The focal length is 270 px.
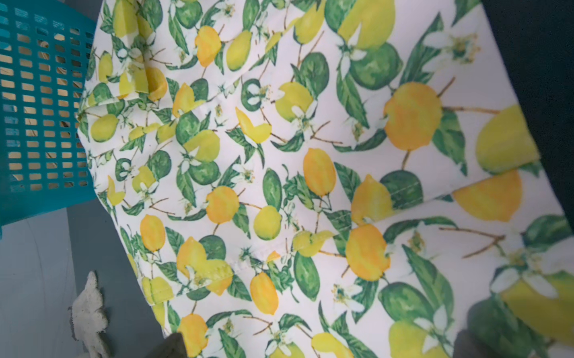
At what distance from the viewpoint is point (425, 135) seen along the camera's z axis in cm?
10.1

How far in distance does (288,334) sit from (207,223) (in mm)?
85

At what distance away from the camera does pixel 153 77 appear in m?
0.218

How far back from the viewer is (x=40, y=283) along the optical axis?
0.620 meters

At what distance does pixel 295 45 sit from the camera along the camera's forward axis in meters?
0.144

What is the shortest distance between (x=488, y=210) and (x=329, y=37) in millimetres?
97

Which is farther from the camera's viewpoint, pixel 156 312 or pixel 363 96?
pixel 156 312

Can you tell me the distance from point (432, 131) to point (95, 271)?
57.3 cm

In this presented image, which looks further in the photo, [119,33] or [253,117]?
[119,33]

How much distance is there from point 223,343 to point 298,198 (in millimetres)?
107

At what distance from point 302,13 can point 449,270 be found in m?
0.130

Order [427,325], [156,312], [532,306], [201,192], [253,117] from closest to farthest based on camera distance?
[532,306], [427,325], [253,117], [201,192], [156,312]

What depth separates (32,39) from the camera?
1.005 ft

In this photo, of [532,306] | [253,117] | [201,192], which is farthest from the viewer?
[201,192]

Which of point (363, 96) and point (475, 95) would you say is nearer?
point (475, 95)

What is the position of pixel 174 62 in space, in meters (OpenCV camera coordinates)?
(-0.077, -0.077, 0.205)

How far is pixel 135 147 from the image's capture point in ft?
0.751

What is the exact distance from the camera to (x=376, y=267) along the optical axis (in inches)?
4.54

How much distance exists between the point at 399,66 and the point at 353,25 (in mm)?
29

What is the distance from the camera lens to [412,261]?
10.4cm

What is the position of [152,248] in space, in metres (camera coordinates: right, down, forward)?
(-0.101, 0.051, 0.219)

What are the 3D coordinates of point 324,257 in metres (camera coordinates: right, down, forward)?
(0.020, 0.038, 0.134)

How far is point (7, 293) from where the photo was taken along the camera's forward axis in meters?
0.591
